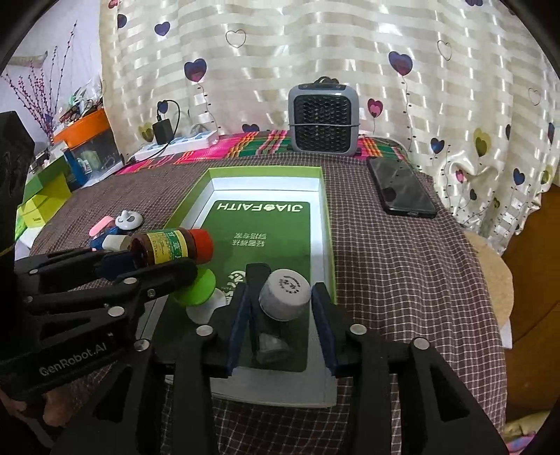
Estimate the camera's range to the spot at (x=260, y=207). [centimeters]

24.5 cm

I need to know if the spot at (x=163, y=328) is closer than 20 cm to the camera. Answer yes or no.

yes

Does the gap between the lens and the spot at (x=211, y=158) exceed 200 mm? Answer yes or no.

yes

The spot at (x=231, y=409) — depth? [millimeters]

96 mm

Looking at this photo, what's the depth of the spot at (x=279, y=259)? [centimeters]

18.5 cm

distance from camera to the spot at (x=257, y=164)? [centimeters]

34.5 cm

